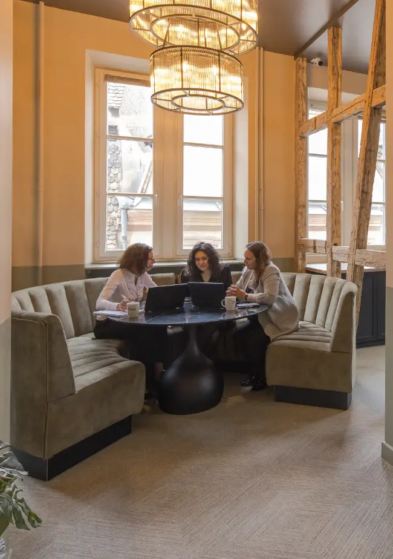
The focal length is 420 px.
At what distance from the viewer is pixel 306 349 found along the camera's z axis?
3102mm

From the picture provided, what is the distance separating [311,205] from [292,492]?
378 centimetres

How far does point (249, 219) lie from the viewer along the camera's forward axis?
4.63 m

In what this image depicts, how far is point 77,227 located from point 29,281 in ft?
2.18

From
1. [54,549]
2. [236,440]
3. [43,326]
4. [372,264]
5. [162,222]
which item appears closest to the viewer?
[54,549]

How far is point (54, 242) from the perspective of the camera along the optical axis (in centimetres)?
389

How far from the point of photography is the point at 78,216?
13.1 feet

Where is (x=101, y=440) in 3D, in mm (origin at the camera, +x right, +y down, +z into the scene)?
(-564, 961, 2486)

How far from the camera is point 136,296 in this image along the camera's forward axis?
340cm

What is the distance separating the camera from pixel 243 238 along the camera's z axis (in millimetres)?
4723

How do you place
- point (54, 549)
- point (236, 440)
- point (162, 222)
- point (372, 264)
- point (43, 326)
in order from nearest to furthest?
point (54, 549) < point (43, 326) < point (236, 440) < point (372, 264) < point (162, 222)

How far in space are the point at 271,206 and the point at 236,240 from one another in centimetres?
55

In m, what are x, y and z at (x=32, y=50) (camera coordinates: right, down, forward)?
(-1.47, -2.05, 3.73)

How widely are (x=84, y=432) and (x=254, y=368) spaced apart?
66.3 inches

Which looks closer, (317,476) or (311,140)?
(317,476)

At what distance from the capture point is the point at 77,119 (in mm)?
3938

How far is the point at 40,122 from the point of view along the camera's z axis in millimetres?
3750

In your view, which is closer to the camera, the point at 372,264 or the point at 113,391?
the point at 113,391

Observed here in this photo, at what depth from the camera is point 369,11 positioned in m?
3.82

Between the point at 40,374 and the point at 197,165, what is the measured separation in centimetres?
326

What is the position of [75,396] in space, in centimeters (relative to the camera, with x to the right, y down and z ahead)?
(-66, 63, 226)

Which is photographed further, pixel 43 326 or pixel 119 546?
pixel 43 326

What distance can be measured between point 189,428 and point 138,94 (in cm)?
349
